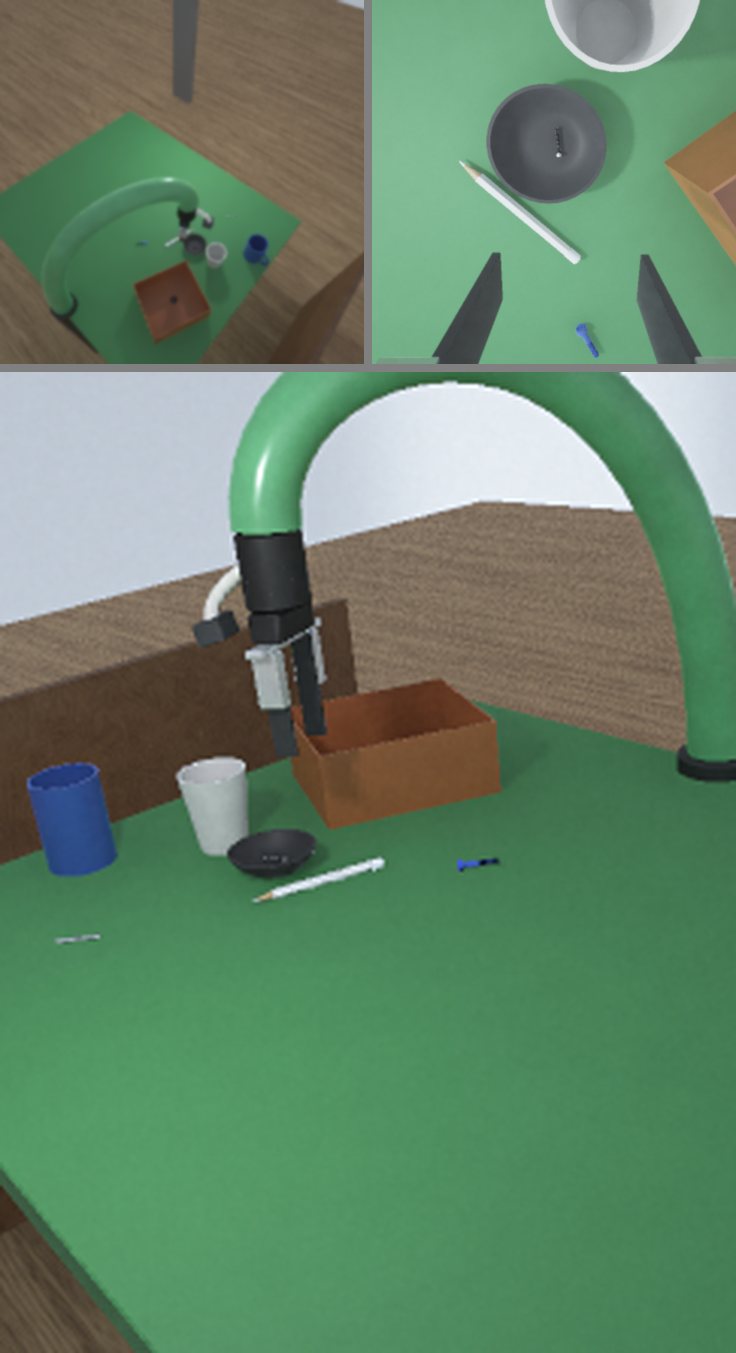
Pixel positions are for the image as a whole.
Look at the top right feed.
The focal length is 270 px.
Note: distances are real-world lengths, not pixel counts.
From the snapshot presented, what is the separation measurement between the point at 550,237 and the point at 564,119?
0.106 m

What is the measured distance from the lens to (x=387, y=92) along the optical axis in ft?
0.774

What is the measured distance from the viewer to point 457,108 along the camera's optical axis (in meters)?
0.234

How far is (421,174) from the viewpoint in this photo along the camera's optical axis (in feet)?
0.831

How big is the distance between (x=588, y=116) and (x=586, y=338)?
22.5 cm

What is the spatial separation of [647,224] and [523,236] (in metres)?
0.118

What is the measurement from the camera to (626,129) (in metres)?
0.224

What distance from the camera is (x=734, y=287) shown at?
0.256 metres

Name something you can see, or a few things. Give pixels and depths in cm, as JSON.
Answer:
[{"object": "cup", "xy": [621, 30], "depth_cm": 20.1}, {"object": "bowl", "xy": [536, 145], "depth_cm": 23.2}, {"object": "pencil", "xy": [523, 214], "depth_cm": 24.5}, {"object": "bolt", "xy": [558, 144], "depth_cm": 22.6}]

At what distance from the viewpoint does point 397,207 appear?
0.868 feet

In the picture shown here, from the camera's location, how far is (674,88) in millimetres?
212

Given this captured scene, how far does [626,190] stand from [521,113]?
0.369 feet

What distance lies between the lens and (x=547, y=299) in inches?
10.98

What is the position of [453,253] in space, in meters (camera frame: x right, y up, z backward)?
(-0.095, -0.069, -0.273)

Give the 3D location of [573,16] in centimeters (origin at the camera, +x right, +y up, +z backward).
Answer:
(1.5, 11.5, -18.7)
